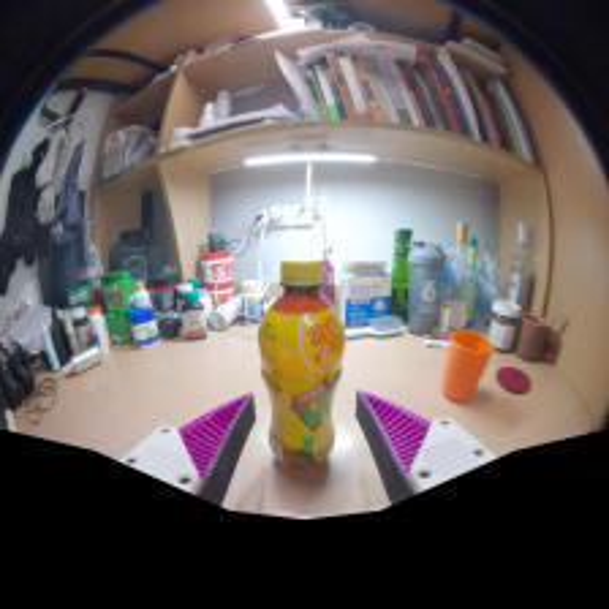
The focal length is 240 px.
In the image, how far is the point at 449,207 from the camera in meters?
0.681

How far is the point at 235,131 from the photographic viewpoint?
14.87 inches

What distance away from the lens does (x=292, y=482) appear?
0.189m

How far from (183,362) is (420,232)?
0.796m

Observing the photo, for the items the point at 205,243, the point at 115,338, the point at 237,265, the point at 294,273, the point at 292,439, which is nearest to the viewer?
the point at 294,273

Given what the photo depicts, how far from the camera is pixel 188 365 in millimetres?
403

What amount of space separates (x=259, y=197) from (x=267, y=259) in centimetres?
22.7

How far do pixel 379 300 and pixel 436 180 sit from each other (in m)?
0.513

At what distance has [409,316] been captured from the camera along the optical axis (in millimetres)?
548

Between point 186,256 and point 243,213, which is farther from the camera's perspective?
point 243,213

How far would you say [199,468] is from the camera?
2.66 inches

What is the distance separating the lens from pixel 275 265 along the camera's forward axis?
0.832 metres

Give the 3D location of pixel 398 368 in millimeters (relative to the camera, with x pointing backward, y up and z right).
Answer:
(-405, -121, 171)

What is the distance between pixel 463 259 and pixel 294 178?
0.586 m

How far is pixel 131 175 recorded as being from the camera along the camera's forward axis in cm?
47.7

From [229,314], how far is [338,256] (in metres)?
0.419

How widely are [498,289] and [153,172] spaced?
1069 millimetres

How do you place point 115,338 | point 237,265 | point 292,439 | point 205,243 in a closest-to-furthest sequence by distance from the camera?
1. point 292,439
2. point 115,338
3. point 205,243
4. point 237,265

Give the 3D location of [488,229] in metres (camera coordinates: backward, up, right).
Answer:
(-0.666, 0.279, 0.692)

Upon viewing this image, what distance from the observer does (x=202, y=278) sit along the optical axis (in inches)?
26.73

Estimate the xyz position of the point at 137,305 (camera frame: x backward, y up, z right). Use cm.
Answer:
(-48.6, -0.7, -42.4)

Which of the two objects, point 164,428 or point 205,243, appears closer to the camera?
point 164,428

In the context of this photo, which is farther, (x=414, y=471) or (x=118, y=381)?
(x=118, y=381)
